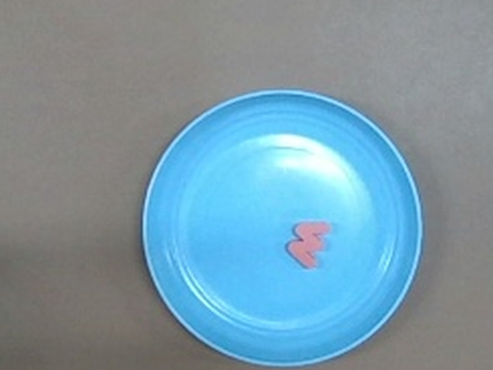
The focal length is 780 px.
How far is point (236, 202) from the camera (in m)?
0.566
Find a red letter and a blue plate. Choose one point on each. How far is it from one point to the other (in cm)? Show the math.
Red letter: pixel (312, 244), depth ≈ 56.6 cm
Blue plate: pixel (230, 198), depth ≈ 56.6 cm
Difference in the image plane ≈ 6.8 cm
Depth difference = 56.6 − 56.6 = 0.0 cm
Distance = √(difference in the image plane² + depth difference²) = √(6.8² + 0.0²) = 6.8 cm
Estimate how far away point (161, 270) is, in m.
0.563
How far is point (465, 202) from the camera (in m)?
0.565
